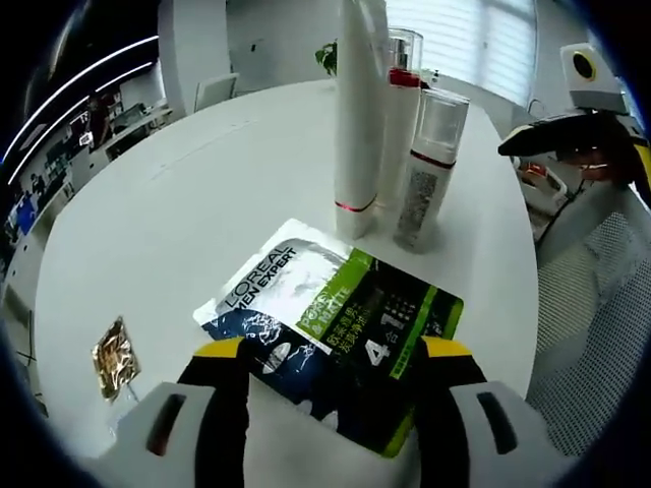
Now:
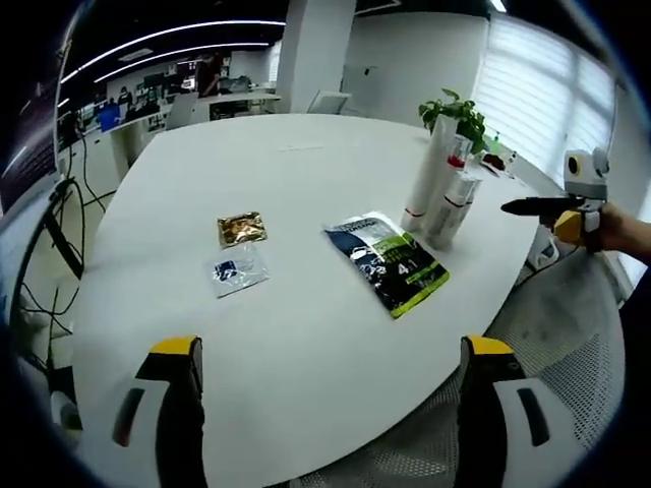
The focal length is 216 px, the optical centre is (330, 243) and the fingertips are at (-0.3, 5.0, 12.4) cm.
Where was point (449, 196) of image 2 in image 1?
[419, 149]
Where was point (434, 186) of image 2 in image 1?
[379, 135]
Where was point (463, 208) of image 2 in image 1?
[454, 166]
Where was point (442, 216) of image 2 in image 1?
[419, 191]
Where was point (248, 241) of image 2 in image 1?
[125, 382]
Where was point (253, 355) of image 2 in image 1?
out of view
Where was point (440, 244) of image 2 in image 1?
[424, 239]
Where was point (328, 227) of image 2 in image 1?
[206, 314]
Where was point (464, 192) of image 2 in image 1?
[450, 133]
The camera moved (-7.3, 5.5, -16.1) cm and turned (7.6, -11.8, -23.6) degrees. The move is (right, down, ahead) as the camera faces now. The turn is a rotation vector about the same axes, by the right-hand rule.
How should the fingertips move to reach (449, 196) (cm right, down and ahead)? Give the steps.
Match in image 1: (419, 149)
Lens distortion: too large to triangulate
Depth ≈ 26.0 cm
Right of the camera ≈ 16.4 cm
Down from the camera ≈ -6.5 cm
From the fingertips = (right, down, depth) - fingertips = (16.4, -6.5, 26.0) - (-0.3, 5.0, 12.4) = (16.7, -11.5, 13.6) cm
Would the fingertips close on that exact spot? no
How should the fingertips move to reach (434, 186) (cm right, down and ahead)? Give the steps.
Match in image 1: (379, 135)
Lens distortion: too large to triangulate
Depth ≈ 28.2 cm
Right of the camera ≈ 15.3 cm
Down from the camera ≈ -8.4 cm
From the fingertips = (right, down, depth) - fingertips = (15.3, -8.4, 28.2) - (-0.3, 5.0, 12.4) = (15.6, -13.4, 15.8) cm
Would the fingertips close on that exact spot? no
